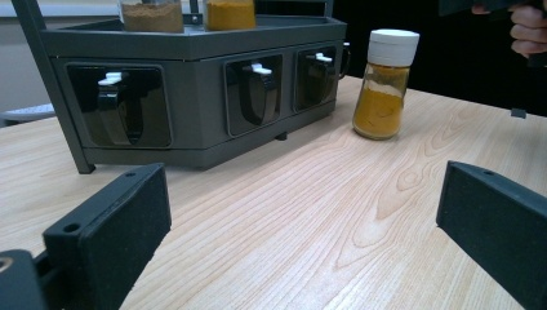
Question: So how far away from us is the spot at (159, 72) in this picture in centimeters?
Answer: 25.2 cm

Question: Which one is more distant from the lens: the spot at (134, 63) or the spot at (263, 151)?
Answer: The spot at (263, 151)

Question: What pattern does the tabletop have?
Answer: Light wood grain

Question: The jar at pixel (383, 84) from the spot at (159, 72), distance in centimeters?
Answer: 26.7 cm

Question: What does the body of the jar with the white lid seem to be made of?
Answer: It seems to be made of clear glass or plastic.

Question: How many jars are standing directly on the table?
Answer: Just one

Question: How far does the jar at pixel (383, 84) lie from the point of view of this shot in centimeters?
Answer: 35.7 cm

